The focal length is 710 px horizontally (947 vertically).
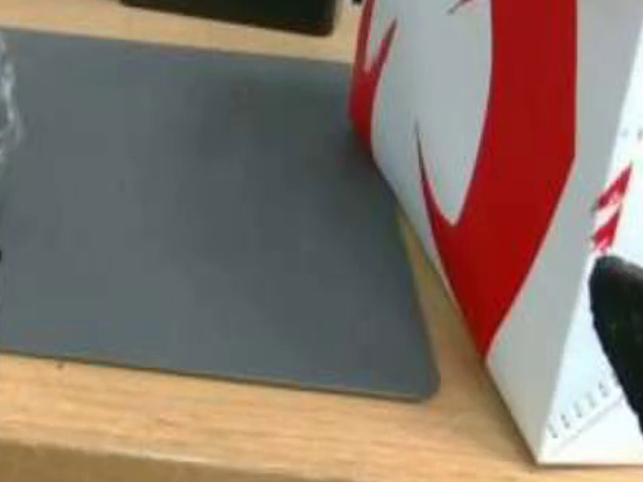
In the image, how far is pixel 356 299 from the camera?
0.330 meters

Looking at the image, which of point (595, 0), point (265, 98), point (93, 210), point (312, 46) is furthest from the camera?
point (312, 46)

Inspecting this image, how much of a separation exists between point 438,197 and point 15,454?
194mm

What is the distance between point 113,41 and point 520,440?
1.531 feet

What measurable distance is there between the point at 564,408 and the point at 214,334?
0.133 metres

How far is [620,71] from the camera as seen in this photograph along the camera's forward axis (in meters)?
0.215

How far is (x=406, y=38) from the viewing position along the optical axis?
352 millimetres

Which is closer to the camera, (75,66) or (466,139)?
(466,139)

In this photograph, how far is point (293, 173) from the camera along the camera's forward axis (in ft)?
1.424

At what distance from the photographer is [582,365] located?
24.2cm

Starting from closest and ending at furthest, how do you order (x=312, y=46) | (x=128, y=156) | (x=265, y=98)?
(x=128, y=156), (x=265, y=98), (x=312, y=46)

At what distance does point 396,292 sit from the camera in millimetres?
339

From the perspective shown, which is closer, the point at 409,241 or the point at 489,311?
the point at 489,311

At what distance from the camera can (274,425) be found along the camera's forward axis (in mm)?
256

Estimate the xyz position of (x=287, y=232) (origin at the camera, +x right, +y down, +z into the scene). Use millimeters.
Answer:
(-18, -3, 373)

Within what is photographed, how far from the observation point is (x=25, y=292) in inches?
11.73

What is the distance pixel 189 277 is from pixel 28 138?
0.171 meters

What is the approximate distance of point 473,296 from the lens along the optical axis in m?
0.296

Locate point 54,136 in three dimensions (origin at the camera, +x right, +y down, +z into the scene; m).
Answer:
(-0.169, -0.049, 0.435)

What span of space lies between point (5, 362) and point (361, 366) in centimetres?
14.0

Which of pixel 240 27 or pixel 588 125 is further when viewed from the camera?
pixel 240 27

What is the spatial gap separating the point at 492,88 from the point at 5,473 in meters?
0.207

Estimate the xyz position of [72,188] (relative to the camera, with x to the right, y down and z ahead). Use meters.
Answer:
(-0.139, -0.022, 0.382)
